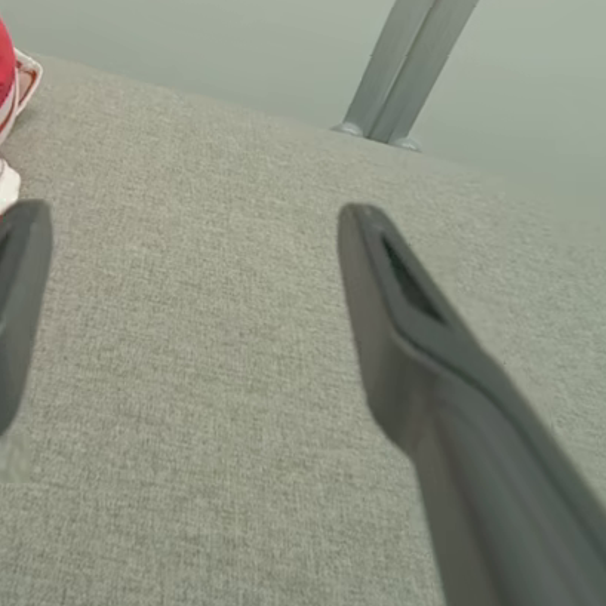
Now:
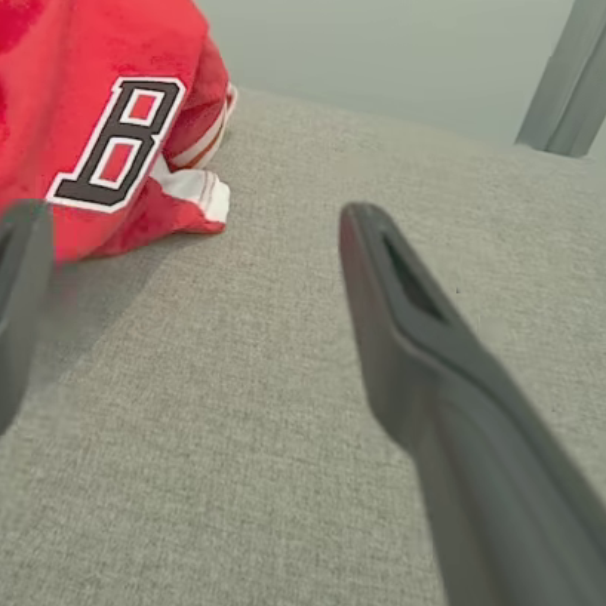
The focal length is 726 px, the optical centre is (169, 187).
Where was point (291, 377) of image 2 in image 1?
[61, 390]
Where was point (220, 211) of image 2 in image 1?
[5, 203]
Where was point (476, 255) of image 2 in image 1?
[272, 250]
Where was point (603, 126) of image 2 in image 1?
[420, 115]
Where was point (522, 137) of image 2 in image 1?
[347, 121]
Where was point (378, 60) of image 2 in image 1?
[215, 33]
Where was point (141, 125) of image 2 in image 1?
out of view
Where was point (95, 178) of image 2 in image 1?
out of view
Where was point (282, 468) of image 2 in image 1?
[37, 496]
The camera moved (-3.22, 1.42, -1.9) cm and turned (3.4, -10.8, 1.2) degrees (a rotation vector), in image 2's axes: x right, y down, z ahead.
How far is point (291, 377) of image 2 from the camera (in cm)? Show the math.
Match in image 1: (61, 390)
Lens distortion: small
With the camera's turn undone = (61, 390) rotated by (-3.4, 10.8, -1.2) degrees = (203, 436)
Parallax in x = 203 - 291 = -88 px
Pixels from centre = 203 - 169 = 34 px
Depth = (focal length * move right - pixels from centre * move ahead) / parallax = (726 * (-3.22) - 34 * (-1.9)) / (-88) = (-2337.72 - (-64.6)) / (-88) = -2273.12 / (-88) = 25.8 cm
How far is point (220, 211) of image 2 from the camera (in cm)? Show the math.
Match in image 1: (5, 203)
Lens distortion: small
With the camera's turn undone = (5, 203) rotated by (-3.4, 10.8, -1.2) degrees = (145, 247)
Parallax in x = 145 - 220 = -75 px
Pixels from centre = 145 - 169 = -24 px
Depth = (focal length * move right - pixels from centre * move ahead) / parallax = (726 * (-3.22) - (-24) * (-1.9)) / (-75) = (-2337.72 - 45.6) / (-75) = -2383.32 / (-75) = 31.8 cm
